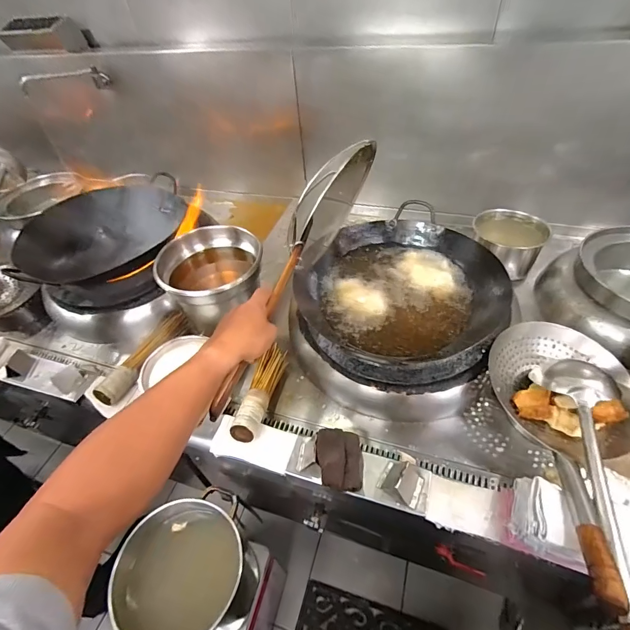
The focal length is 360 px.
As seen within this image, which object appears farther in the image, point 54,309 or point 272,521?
point 272,521

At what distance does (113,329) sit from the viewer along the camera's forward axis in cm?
100.1

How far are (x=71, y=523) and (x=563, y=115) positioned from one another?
4.816 feet

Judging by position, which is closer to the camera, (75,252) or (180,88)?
(75,252)

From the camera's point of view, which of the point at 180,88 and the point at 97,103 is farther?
the point at 180,88

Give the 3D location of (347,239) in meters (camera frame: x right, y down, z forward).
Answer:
(0.081, -0.190, 0.911)

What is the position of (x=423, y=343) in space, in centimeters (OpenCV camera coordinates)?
(21.4, 5.6, 71.2)

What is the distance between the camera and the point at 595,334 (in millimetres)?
851

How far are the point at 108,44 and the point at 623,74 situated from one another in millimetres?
1558

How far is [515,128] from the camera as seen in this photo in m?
1.17

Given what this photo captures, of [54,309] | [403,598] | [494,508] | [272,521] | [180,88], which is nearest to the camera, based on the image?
[494,508]

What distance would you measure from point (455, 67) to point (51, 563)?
135.8cm

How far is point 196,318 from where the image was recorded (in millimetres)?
875

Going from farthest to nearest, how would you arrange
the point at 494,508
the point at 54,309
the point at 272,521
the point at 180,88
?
the point at 180,88 → the point at 272,521 → the point at 54,309 → the point at 494,508

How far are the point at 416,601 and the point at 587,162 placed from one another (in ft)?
4.85

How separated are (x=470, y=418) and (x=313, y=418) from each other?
1.105ft

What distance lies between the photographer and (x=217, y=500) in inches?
40.83

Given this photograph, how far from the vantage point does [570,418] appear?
67.0 cm

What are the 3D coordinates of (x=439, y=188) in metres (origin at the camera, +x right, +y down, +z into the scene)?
(0.464, -0.470, 1.347)

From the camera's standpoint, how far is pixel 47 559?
0.28m

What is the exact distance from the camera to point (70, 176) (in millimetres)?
1297

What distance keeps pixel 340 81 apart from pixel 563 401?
1.01m

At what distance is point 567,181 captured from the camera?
1204 mm
